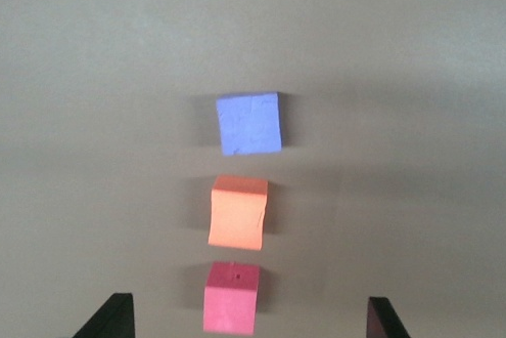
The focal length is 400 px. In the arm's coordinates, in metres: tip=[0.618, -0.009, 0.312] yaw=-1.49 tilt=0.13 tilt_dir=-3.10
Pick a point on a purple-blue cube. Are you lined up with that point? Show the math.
Purple-blue cube: at (249, 124)
Spot straight below the gripper: (268, 164)
Error right in the picture ≈ -0.016 m
Error up in the picture ≈ 0.054 m
Picture right, in the arm's axes = (cos(yaw), sin(yaw)) = (cos(-1.49), sin(-1.49)) = (0.081, -0.997)
Picture up, in the arm's axes = (-sin(yaw), cos(yaw)) = (0.997, 0.081)
Move = error right * picture right + error up * picture up = -0.016 * (0.081, -0.997) + 0.054 * (0.997, 0.081) = (0.053, 0.020) m
New position = tip + move = (0.618, -0.009) + (0.053, 0.020) = (0.671, 0.011) m
Distance to move = sqrt(0.053^2 + 0.020^2) = 0.057 m
Lined up (within 0.02 m)? 0.057 >= 0.02, so no
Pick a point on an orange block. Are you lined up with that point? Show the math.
Orange block: at (239, 213)
Spot straight below the gripper: (268, 164)
Error right in the picture ≈ -0.032 m
Error up in the picture ≈ -0.043 m
Picture right, in the arm's axes = (cos(yaw), sin(yaw)) = (cos(-1.49), sin(-1.49)) = (0.081, -0.997)
Picture up, in the arm's axes = (-sin(yaw), cos(yaw)) = (0.997, 0.081)
Move = error right * picture right + error up * picture up = -0.032 * (0.081, -0.997) + (-0.043) * (0.997, 0.081) = (-0.045, 0.028) m
New position = tip + move = (0.618, -0.009) + (-0.045, 0.028) = (0.573, 0.019) m
Distance to move = sqrt((-0.045)^2 + 0.028^2) = 0.053 m
Lined up (within 0.02 m)? 0.053 >= 0.02, so no
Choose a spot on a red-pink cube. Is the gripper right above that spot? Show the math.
Red-pink cube: at (231, 297)
Spot straight below the gripper: (268, 164)
Error right in the picture ≈ -0.046 m
Error up in the picture ≈ -0.145 m
Picture right, in the arm's axes = (cos(yaw), sin(yaw)) = (cos(-1.49), sin(-1.49)) = (0.081, -0.997)
Picture up, in the arm's axes = (-sin(yaw), cos(yaw)) = (0.997, 0.081)
Move = error right * picture right + error up * picture up = -0.046 * (0.081, -0.997) + (-0.145) * (0.997, 0.081) = (-0.148, 0.034) m
New position = tip + move = (0.618, -0.009) + (-0.148, 0.034) = (0.470, 0.025) m
Distance to move = sqrt((-0.148)^2 + 0.034^2) = 0.152 m
Lined up (within 0.02 m)? 0.152 >= 0.02, so no
